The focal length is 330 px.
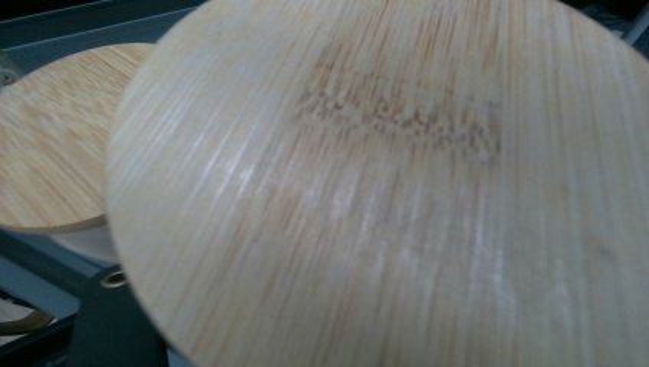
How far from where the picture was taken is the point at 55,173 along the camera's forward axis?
0.267ft

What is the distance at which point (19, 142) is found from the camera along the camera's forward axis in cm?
8.7

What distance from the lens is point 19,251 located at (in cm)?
15.4

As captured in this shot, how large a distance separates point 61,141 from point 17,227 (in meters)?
0.024

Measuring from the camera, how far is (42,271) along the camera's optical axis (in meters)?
0.145

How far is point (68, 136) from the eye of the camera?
88 millimetres

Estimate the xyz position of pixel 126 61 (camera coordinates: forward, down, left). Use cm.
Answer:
(10.4, -3.8, 6.2)

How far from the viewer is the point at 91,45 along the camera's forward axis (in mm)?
253

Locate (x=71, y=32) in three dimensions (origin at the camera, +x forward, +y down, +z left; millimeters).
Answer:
(259, -118, 198)

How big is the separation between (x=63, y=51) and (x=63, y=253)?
174 mm

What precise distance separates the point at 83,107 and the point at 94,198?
0.033 metres

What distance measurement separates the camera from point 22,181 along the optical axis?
0.080 m

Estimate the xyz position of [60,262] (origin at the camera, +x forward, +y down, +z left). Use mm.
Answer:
(160, 38, 128)

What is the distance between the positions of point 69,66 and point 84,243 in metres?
0.058

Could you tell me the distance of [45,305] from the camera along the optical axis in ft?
0.426

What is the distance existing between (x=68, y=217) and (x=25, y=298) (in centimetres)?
9.1

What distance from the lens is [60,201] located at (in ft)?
0.252
